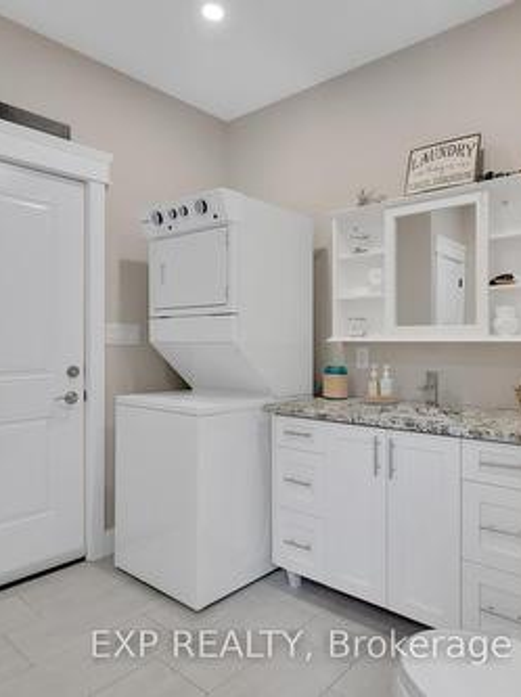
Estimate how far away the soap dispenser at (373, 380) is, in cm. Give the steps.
Endpoints: (373, 363), (373, 400)
Actual span: about 19.6 cm
Span in the image = 400 - 363 = 37 px
Focal length: about 490 px
Distance from the camera = focal length * actual span / span in the image = 490 * 19.6 / 37 = 259.6 cm
